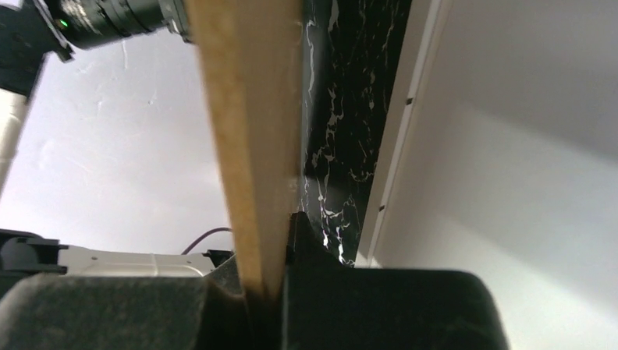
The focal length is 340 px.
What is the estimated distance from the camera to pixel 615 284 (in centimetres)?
16.5

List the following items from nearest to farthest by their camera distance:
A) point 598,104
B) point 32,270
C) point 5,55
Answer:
point 598,104, point 5,55, point 32,270

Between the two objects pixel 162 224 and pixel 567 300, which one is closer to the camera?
pixel 567 300

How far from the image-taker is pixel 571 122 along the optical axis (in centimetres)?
16.0

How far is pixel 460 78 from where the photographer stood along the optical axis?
0.668 feet

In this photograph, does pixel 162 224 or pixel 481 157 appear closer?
pixel 481 157

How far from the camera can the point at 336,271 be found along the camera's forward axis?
0.034 meters

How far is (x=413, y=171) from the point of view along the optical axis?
0.261 meters

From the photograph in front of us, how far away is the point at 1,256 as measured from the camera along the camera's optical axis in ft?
1.169

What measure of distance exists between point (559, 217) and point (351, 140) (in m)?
0.179

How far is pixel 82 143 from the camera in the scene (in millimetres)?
604

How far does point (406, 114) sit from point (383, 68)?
42 millimetres

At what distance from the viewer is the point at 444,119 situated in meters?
0.223

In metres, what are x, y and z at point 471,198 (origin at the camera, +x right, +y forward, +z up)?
(0.107, 0.223, -0.015)

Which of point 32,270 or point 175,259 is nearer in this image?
point 32,270

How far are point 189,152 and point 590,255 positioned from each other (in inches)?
26.89

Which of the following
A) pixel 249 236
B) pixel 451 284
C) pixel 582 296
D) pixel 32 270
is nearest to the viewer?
pixel 451 284

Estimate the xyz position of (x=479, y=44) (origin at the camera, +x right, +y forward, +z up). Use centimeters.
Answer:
(9.5, 18.8, 7.2)

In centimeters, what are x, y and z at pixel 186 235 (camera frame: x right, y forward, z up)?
(-30.1, 82.3, -14.7)

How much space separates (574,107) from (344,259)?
0.296 m

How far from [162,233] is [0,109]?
1.779 feet

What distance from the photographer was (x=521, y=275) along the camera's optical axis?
206mm

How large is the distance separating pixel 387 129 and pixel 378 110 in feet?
0.085
